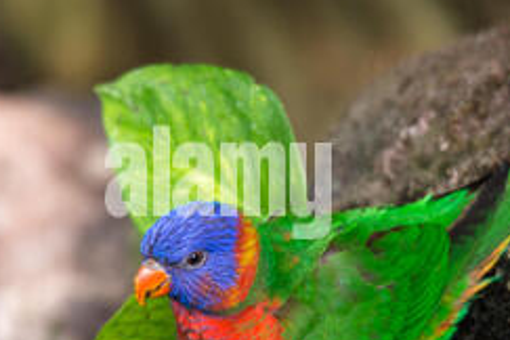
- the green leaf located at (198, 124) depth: 573 mm
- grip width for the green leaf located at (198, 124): 72 mm
